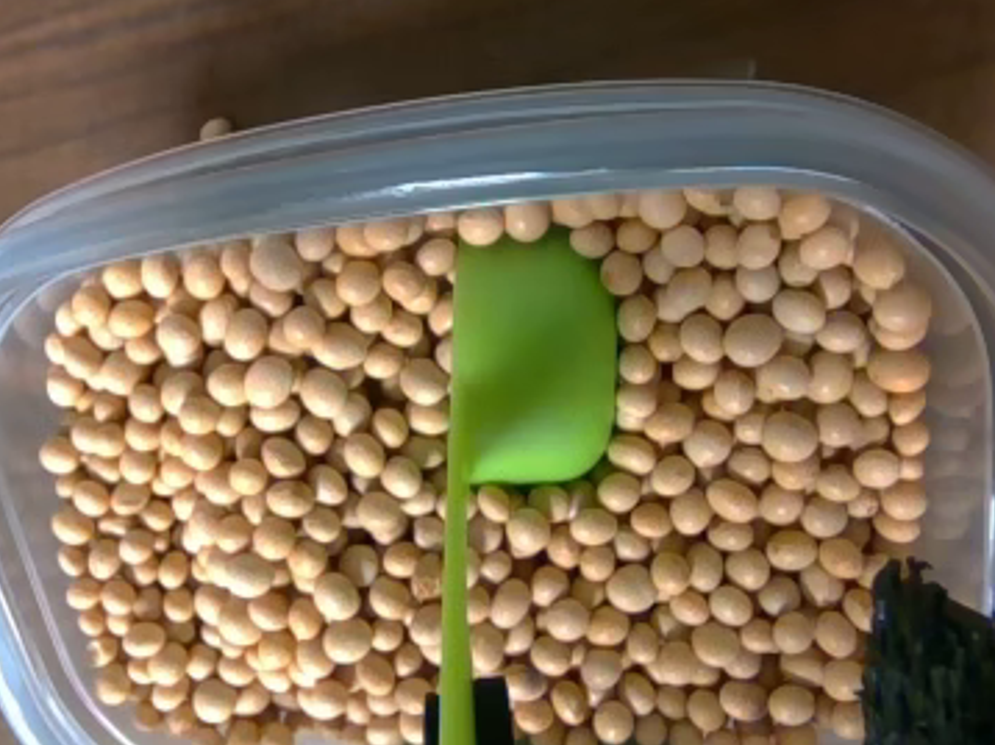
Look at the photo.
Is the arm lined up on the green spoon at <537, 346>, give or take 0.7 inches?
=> No
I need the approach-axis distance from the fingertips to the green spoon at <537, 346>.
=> 1.9 inches
